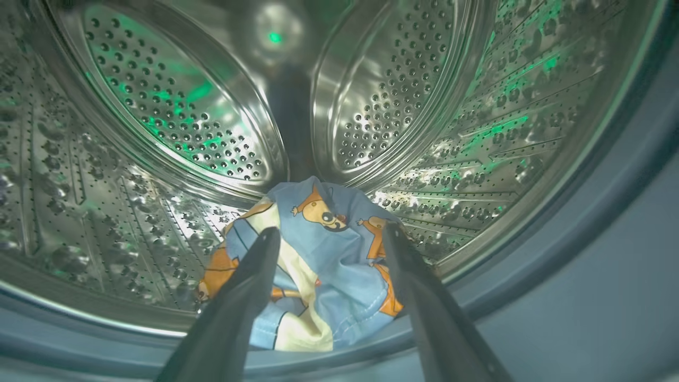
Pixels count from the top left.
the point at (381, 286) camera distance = 15.9 cm
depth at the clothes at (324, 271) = 16.8 cm
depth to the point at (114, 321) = 14.1 cm
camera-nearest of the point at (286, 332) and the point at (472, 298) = The point at (472, 298)
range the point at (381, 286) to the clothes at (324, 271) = 3.7 cm
